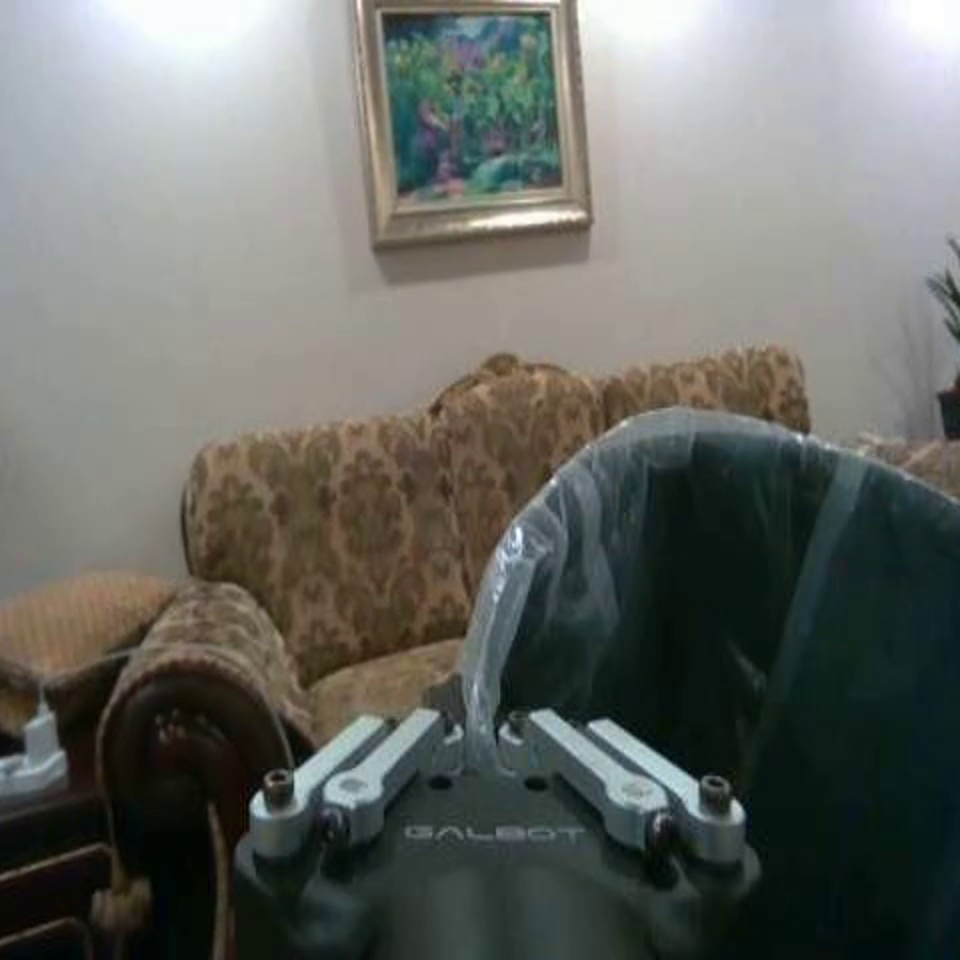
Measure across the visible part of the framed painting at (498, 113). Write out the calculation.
Real size ≈ 78.8 cm
Edge pixels: (362, 125), (583, 107)
Size in pixels = √((583 - 362)² + (125 - 107)²) = 222 px
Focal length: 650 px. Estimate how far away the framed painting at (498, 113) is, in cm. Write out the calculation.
Depth = focal length · real size / size in pixels = 650 · 78.8 / 222 = 230.7 cm
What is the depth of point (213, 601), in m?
1.554
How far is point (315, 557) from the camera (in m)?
1.778
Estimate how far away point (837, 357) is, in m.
2.650
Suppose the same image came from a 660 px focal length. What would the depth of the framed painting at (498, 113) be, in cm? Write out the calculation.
Depth = focal length · real size / size in pixels = 660 · 78.8 / 222 = 234.3 cm
